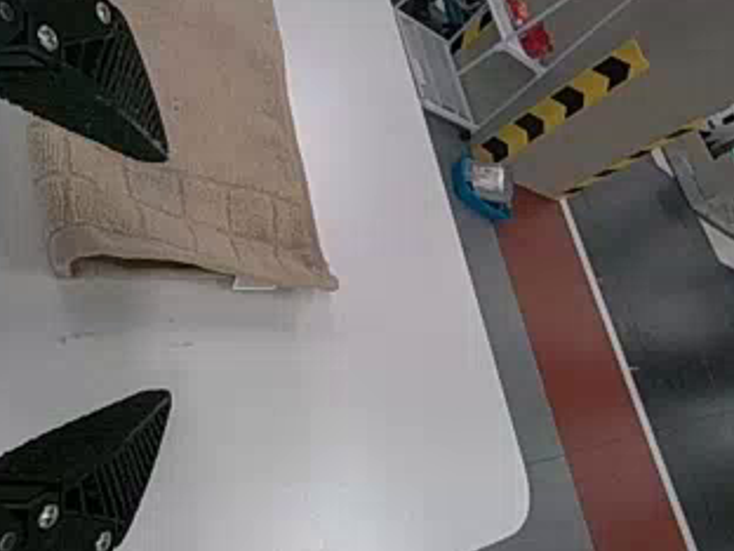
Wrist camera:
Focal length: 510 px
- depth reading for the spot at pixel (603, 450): 7.2 ft
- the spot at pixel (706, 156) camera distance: 19.2 ft
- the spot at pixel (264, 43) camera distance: 1.3 ft
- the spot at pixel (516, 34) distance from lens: 6.2 ft
